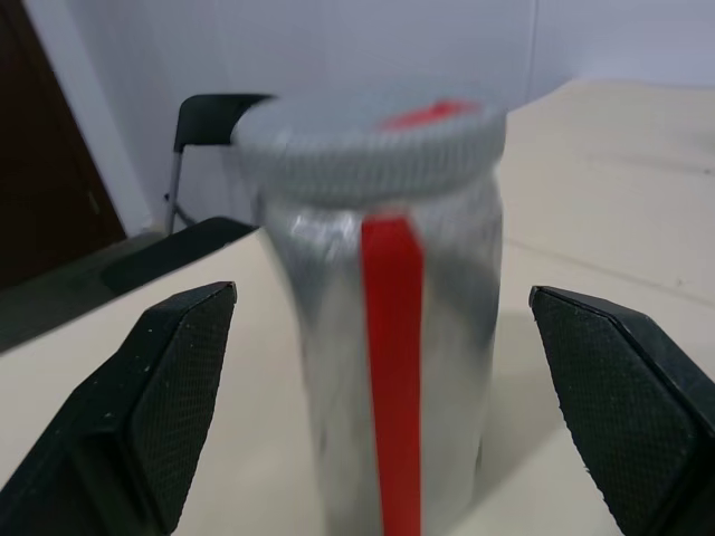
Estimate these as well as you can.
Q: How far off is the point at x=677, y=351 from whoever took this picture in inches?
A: 2.6 in
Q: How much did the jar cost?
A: I can't tell the jar's price from the photo.
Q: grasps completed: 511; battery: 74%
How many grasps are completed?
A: 511 grasps are completed.
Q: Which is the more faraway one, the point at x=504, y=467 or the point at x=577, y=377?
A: the point at x=504, y=467
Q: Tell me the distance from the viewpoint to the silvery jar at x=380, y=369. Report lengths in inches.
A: 3.6 in
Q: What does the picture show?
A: A silvery jar with a lid and a red stripe stands on a pale tabletop between two dark gripper fingers, with a chair in the background.
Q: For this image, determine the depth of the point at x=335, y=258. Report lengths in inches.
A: 3.2 in
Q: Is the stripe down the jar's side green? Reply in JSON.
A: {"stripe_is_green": false, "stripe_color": "red"}
